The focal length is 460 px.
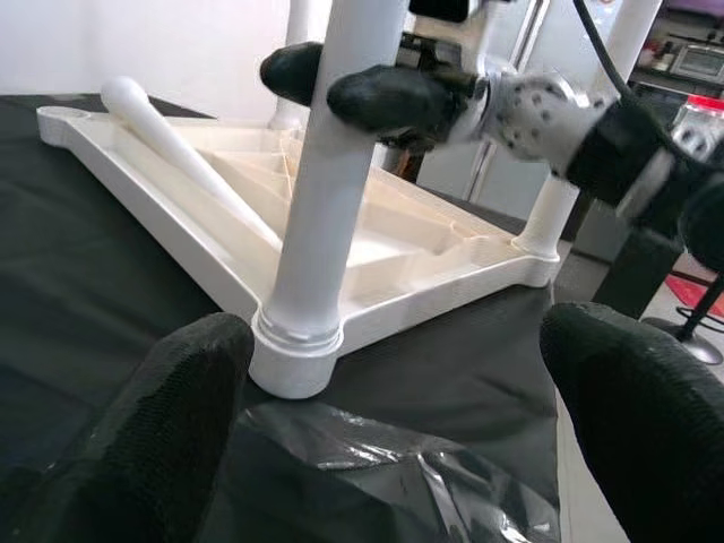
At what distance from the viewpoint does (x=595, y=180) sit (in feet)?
0.913

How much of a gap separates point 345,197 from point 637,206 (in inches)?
6.73

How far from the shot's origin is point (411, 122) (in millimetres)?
223

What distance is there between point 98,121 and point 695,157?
1.939ft

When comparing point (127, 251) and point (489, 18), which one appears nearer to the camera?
point (489, 18)

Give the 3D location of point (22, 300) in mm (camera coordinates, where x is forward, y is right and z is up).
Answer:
(299, -222, -19)

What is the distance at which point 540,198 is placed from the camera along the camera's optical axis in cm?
49.8

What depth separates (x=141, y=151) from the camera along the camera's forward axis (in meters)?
0.513

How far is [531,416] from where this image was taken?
0.319 metres

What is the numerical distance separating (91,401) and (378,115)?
208 millimetres

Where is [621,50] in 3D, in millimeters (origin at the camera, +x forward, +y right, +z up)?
(398, 223, 192)

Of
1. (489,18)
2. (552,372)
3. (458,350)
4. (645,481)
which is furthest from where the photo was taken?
(458,350)

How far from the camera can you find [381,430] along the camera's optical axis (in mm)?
273

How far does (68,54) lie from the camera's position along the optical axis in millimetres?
735

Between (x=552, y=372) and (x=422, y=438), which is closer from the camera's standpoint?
(x=552, y=372)

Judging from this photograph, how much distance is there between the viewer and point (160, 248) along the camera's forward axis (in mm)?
397

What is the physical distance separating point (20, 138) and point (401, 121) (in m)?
0.537
